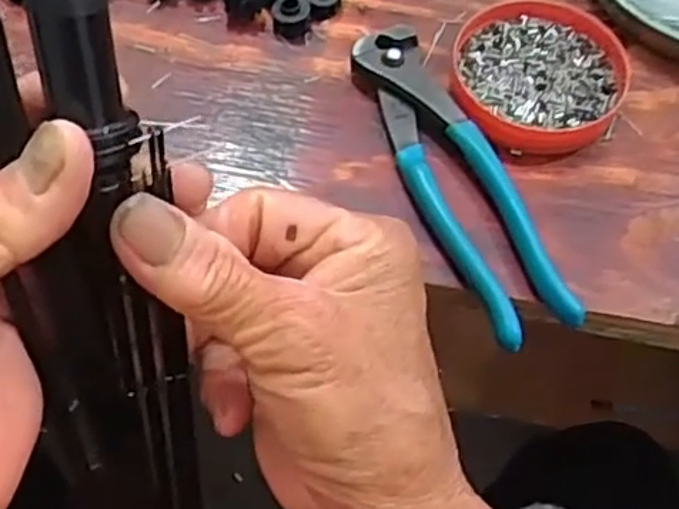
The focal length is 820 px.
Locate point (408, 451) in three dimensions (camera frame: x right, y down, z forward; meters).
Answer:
(0.019, 0.053, 0.219)

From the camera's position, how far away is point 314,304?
216mm

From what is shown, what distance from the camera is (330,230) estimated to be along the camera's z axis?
24.1 cm

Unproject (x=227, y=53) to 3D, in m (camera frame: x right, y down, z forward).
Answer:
(-0.054, -0.097, 0.396)

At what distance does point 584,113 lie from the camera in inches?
14.84

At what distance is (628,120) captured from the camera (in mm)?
382

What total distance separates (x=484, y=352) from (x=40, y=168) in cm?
108.8

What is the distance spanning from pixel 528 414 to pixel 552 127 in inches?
35.24

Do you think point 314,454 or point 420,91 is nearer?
point 314,454

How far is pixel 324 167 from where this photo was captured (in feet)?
1.20

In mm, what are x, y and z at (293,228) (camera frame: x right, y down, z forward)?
(-14, -8, 243)

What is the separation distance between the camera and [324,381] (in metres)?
0.21

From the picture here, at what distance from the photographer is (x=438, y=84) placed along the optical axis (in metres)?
0.38

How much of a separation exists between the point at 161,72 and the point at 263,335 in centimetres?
21.2

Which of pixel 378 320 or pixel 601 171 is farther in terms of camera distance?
pixel 601 171

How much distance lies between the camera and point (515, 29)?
40.0 cm

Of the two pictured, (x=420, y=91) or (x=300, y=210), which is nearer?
(x=300, y=210)

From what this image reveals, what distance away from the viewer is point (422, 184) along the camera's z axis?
35.2 centimetres

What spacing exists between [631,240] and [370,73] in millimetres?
141

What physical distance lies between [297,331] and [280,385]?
0.01 meters

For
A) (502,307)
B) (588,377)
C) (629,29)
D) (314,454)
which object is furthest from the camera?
(588,377)

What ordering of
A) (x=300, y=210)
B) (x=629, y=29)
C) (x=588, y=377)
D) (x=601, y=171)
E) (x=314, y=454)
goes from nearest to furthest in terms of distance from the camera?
(x=314, y=454) → (x=300, y=210) → (x=601, y=171) → (x=629, y=29) → (x=588, y=377)

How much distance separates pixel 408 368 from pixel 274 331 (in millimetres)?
40
